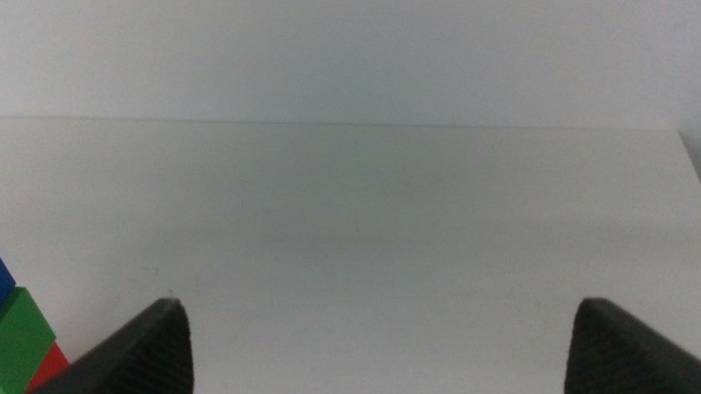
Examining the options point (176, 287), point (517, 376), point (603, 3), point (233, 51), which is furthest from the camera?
point (233, 51)

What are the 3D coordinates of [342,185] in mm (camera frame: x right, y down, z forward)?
(-8, -11, 582)

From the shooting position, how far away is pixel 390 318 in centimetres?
46.2

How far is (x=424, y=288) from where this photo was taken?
18.96 inches

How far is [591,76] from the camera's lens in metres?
0.587

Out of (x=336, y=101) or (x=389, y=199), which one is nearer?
(x=389, y=199)

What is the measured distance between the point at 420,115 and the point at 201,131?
23.4 centimetres

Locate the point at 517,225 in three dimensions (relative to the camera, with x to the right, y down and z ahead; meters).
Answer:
(0.140, 0.024, 0.528)

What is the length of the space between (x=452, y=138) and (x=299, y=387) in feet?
1.011

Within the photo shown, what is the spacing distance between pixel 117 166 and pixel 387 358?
35.6cm

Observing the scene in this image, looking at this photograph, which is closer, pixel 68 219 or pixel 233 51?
pixel 68 219

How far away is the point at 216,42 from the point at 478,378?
0.400 metres

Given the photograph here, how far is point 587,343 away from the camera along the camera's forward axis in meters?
0.111

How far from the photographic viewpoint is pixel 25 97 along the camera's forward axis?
0.693 metres

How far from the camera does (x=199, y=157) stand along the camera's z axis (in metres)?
0.632

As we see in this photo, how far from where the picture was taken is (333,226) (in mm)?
542

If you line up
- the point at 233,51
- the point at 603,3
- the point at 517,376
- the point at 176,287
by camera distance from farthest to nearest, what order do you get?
the point at 233,51, the point at 603,3, the point at 176,287, the point at 517,376

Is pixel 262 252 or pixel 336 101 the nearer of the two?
pixel 262 252

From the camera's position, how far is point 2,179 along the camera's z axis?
62.6 centimetres

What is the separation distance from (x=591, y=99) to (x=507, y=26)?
4.49 inches

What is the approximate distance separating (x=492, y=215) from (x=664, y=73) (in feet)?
0.696

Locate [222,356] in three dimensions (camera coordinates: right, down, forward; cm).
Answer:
(-9.2, 11.4, 44.8)

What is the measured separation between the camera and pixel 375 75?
2.018 feet
